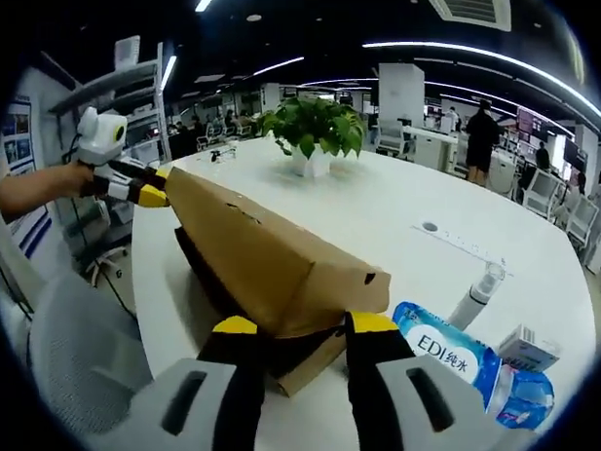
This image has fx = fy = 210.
From the camera, pixel (231, 117) is more distant than pixel (402, 274) by 5.09 m.
The camera is separated from pixel (281, 136) by 0.66 m.
Pixel (270, 105) lies at roughly 5.73 m from the camera.
Comparing how far pixel (372, 149) and pixel (223, 140) are from the camera, the nearer is pixel (372, 149).
